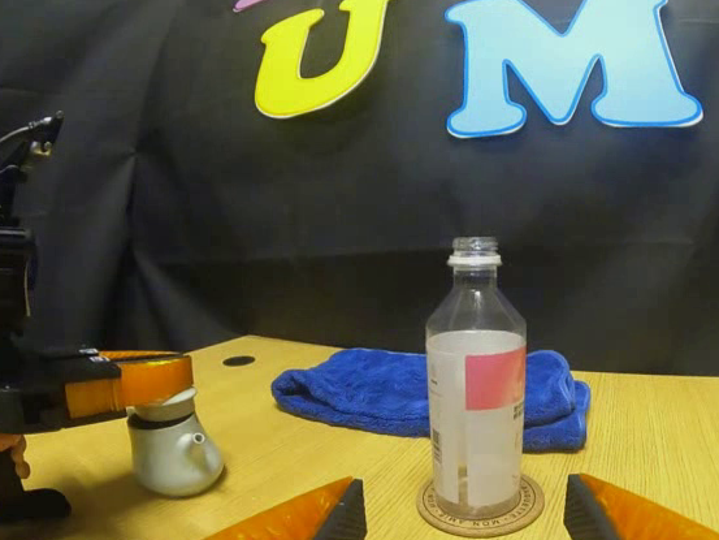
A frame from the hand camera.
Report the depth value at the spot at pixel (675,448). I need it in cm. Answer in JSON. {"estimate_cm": 22.3}
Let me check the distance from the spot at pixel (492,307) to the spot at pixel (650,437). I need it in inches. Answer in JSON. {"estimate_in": 8.8}
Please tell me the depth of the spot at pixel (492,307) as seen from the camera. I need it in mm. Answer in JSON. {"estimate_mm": 196}
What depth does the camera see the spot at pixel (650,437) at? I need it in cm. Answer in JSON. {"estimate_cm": 25.0}
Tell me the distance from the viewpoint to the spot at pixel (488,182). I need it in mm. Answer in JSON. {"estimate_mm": 508}
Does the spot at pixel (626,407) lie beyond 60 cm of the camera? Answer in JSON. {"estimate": false}
